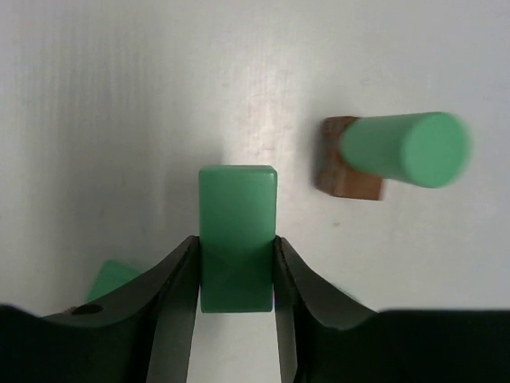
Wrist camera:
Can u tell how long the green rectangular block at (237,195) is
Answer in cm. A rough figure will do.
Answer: 6 centimetres
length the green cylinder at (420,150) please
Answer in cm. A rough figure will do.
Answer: 6 centimetres
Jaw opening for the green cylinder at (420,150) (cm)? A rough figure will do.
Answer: 3 centimetres
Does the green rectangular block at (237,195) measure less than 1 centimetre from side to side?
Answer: No
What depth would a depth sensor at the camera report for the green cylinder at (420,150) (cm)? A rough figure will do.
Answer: 14 centimetres
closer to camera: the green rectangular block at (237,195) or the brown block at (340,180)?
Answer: The green rectangular block
